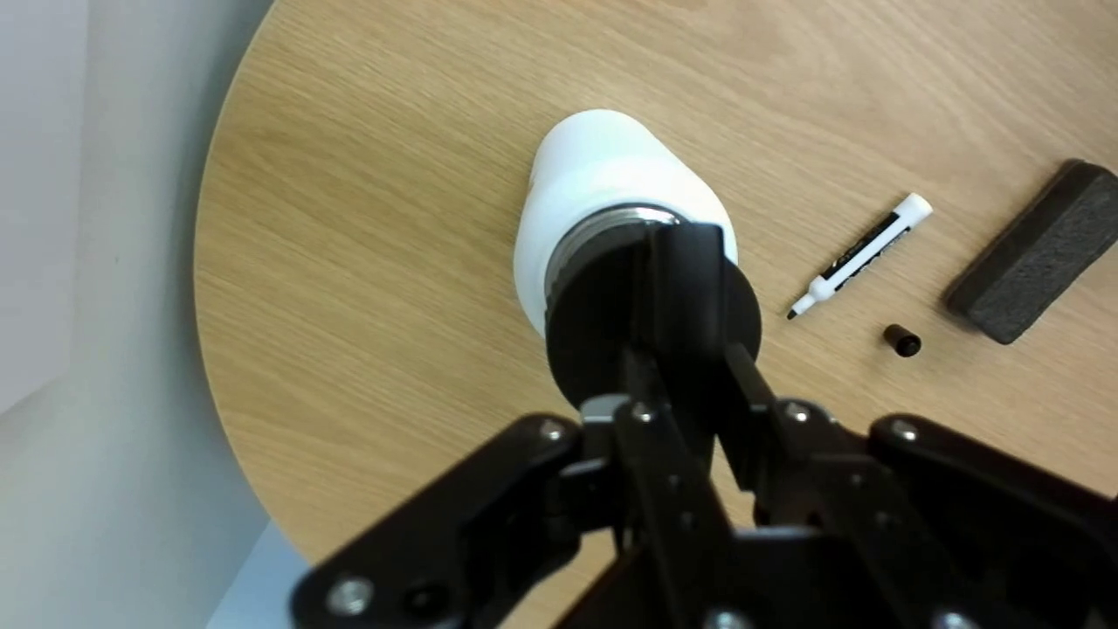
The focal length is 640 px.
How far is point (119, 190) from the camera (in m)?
0.387
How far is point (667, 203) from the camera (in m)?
0.228
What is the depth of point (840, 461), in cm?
10.3
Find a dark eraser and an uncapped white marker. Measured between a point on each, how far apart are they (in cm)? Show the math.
Dark eraser: pixel (1035, 254), depth ≈ 43.2 cm
Uncapped white marker: pixel (861, 256), depth ≈ 44.7 cm
Gap across the image ≈ 11.0 cm
Depth gap = 44.7 − 43.2 = 1.5 cm
Distance = √(gap across the image² + depth gap²) = √(11.0² + 1.5²) = 11.1 cm
